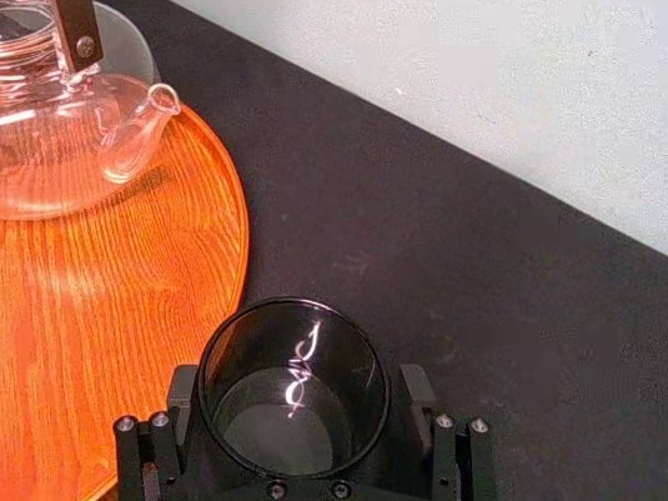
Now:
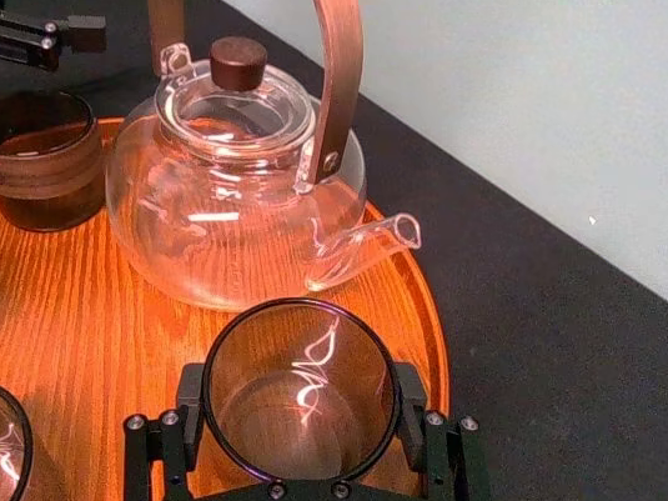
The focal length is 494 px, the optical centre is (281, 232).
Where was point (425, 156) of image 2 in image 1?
[249, 59]
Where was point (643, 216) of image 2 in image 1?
[431, 76]
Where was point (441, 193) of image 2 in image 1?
[262, 89]
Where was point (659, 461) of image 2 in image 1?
[440, 275]
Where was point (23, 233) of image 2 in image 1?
out of view
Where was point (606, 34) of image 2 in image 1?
out of view
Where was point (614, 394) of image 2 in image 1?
[408, 231]
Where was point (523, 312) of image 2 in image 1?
[333, 179]
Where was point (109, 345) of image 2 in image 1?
out of view
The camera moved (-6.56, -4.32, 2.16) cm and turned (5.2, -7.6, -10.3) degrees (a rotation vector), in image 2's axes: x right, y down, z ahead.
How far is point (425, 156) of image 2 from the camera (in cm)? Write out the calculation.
In image 1: (249, 59)
Lens distortion: small
Without the rotation = (249, 59) rotated by (-5.2, 7.6, 10.3) degrees = (341, 110)
Parallax in x = 341 - 425 = -84 px
Pixels from centre = 341 - 281 = 60 px
Depth = (focal length * move right - pixels from centre * move ahead) / parallax = (494 * (-6.56) - 60 * 2.16) / (-84) = (-3240.64 - 129.6) / (-84) = -3370.24 / (-84) = 40.1 cm
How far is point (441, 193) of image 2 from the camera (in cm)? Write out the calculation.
In image 1: (262, 89)
Lens distortion: small
Without the rotation = (262, 89) rotated by (-5.2, 7.6, 10.3) degrees = (349, 140)
Parallax in x = 349 - 441 = -92 px
Pixels from centre = 349 - 281 = 68 px
Depth = (focal length * move right - pixels from centre * move ahead) / parallax = (494 * (-6.56) - 68 * 2.16) / (-92) = (-3240.64 - 146.88) / (-92) = -3387.52 / (-92) = 36.8 cm
